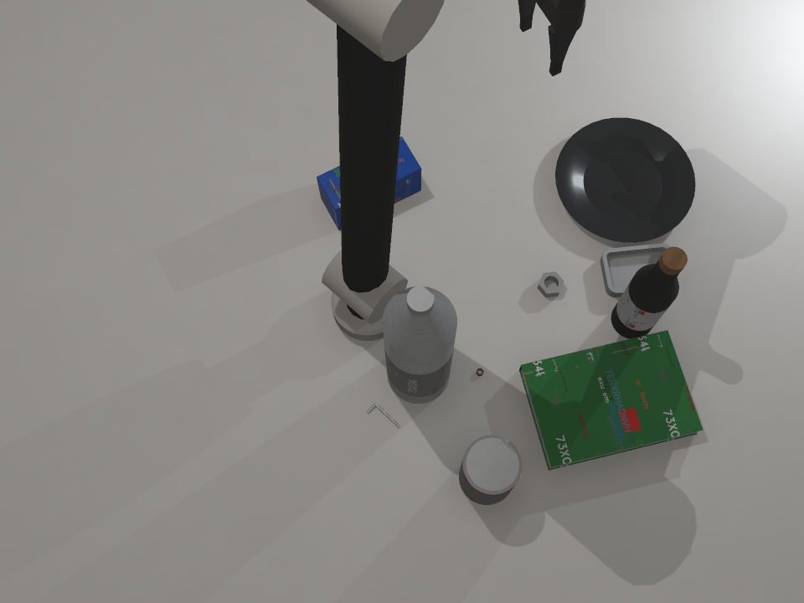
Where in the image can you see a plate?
[625,180]

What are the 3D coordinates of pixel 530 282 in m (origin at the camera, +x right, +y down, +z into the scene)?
(0.187, -0.027, 1.355)

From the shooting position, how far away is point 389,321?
1.08 metres

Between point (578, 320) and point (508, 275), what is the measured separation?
11.9 cm

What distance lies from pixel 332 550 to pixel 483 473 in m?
0.24

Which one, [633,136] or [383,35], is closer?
[383,35]

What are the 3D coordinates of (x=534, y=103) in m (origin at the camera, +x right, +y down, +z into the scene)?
(0.207, -0.309, 1.455)

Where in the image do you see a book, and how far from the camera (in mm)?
[609, 399], 1268 mm

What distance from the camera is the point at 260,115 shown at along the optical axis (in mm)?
1453

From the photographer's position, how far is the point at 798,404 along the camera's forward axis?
4.237 ft

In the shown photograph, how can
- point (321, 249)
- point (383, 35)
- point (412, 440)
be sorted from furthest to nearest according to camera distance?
point (321, 249)
point (412, 440)
point (383, 35)

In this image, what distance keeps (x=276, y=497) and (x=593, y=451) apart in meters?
0.43

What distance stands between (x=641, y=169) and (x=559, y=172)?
0.13 meters

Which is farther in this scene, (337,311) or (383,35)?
(337,311)

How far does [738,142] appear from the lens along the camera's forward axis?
142.9 centimetres

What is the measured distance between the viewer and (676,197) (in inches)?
54.56

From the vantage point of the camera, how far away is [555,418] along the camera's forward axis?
4.135 ft

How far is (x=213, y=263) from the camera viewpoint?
1370mm

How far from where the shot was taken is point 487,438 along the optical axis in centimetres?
116.9
